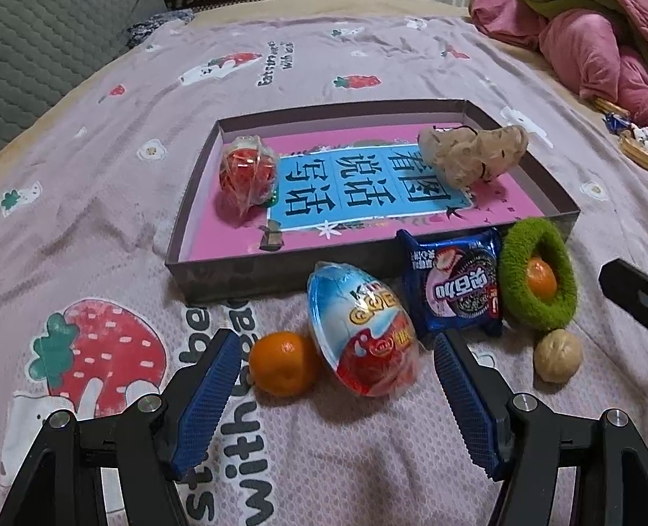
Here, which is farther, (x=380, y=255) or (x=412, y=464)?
(x=380, y=255)

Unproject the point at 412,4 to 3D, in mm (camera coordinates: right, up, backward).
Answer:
(368, 1106, -1111)

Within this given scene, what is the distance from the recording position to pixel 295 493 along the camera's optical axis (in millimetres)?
141

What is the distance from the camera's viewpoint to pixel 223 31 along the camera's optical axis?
0.743 metres

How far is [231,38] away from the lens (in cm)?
68.3

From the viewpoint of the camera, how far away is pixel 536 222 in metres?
0.188

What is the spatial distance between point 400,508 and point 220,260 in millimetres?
171

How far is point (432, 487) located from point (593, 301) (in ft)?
0.582

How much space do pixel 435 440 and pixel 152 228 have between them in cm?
27.2

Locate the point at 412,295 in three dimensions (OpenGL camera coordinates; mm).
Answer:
(50, -19, -188)

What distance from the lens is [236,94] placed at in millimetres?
451

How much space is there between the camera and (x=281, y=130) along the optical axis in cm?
36.5

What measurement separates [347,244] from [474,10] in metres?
1.035

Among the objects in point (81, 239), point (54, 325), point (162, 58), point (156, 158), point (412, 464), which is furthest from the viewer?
point (162, 58)

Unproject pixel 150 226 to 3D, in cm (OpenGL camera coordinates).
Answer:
(-15.6, 3.1, -27.6)

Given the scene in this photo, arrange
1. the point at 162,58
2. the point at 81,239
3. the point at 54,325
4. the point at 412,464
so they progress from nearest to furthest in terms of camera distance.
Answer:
the point at 412,464 < the point at 54,325 < the point at 81,239 < the point at 162,58

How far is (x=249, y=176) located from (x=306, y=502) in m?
0.218

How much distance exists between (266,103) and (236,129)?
3.98 inches

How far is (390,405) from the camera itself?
17.2cm

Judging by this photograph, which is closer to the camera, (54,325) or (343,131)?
(54,325)

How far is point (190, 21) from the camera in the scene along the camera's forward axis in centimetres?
111.8

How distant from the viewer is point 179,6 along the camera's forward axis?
4.411 feet
